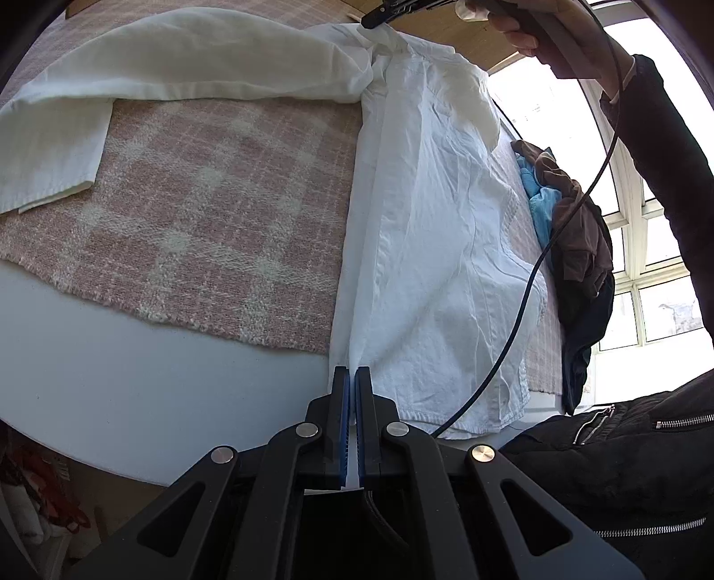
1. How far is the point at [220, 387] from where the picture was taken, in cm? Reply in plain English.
The camera is separated from the point at [220, 387] by 10.3 centimeters.
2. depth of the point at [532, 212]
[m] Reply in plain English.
Seen from the camera, the point at [532, 212] lies at a depth of 0.474 meters.
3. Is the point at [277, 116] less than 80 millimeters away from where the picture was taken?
No.
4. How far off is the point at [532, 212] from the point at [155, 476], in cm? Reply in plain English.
The point at [532, 212] lies at a distance from the point at [155, 476] of about 66.7 centimeters.
